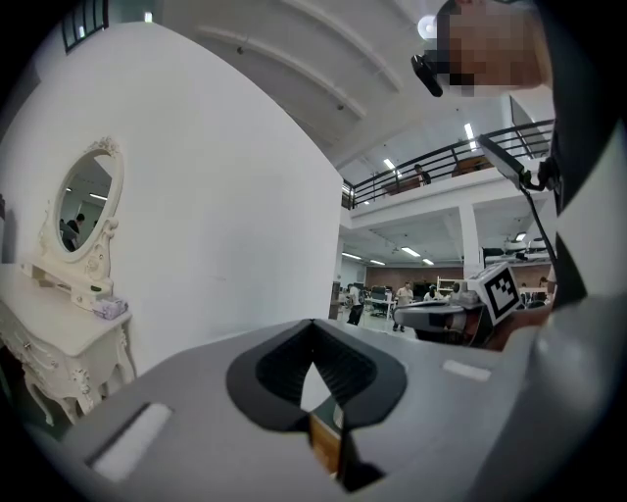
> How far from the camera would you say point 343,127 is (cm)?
It's about 408.5 centimeters away.
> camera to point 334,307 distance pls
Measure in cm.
Close to 422.6 centimeters.
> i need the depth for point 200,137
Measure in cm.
It's roughly 63.2 centimeters from the lens.
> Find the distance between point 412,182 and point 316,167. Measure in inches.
Roughly 101.9 inches in a straight line.
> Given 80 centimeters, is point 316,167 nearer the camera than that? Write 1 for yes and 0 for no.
0
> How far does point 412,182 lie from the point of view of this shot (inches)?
It's about 100.5 inches away.
